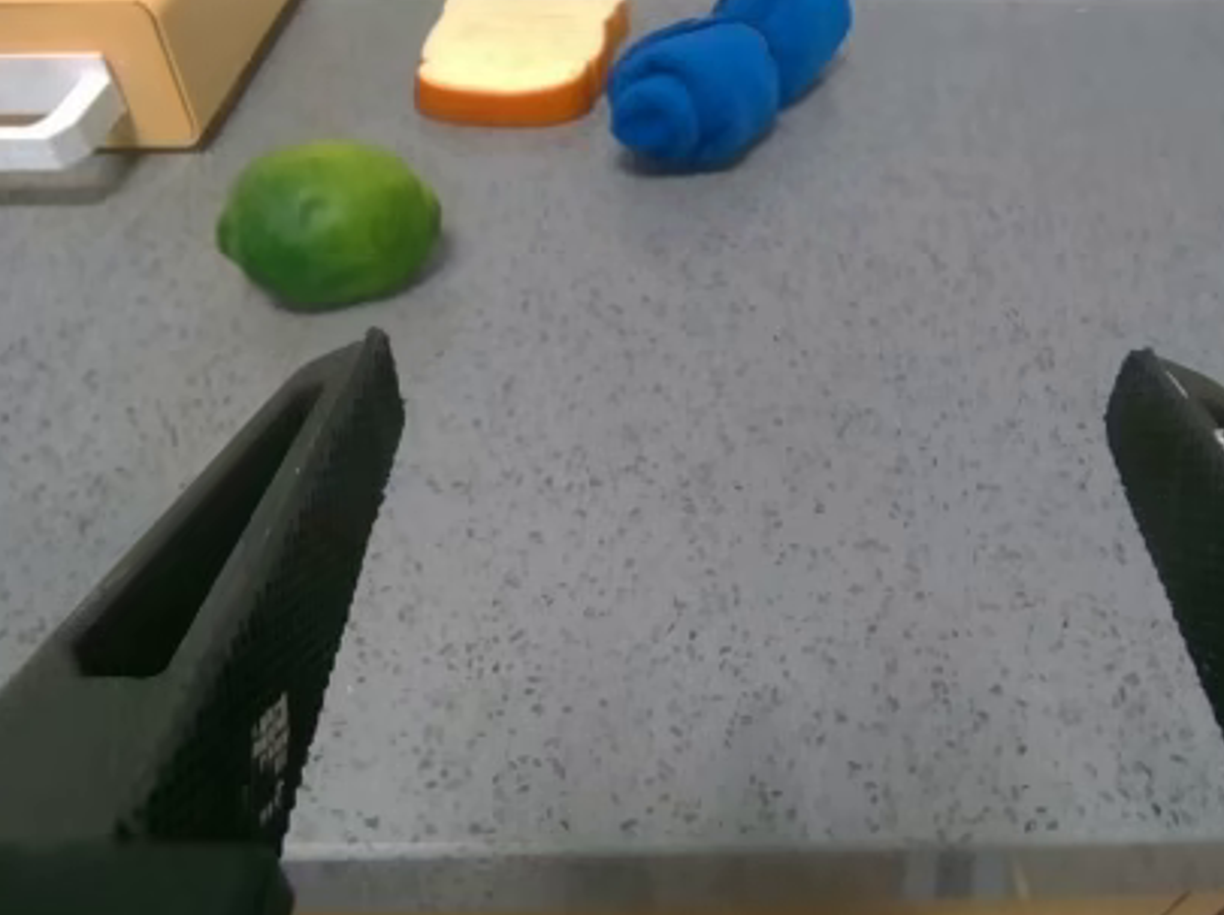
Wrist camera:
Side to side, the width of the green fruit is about 8 cm.
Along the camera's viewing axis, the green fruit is 35 cm out.
